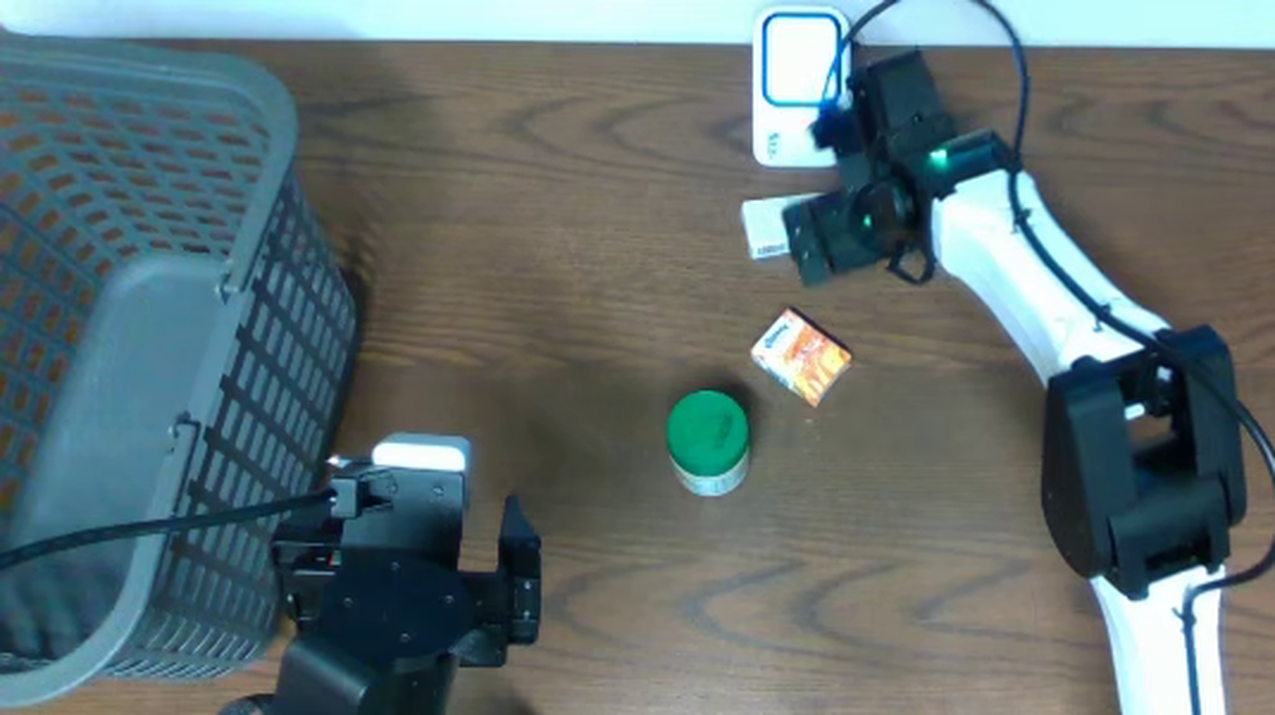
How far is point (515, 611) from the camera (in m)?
0.579
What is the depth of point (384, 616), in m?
0.422
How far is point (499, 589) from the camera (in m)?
0.540
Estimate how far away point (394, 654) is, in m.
0.410
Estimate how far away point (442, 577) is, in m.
0.447
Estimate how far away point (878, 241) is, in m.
0.849
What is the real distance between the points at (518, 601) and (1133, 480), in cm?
32.7
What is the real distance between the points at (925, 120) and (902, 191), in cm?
7.8
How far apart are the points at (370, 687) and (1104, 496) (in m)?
0.364
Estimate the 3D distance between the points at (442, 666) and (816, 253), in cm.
54.2
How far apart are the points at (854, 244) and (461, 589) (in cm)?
51.6
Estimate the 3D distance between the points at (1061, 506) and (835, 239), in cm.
34.5
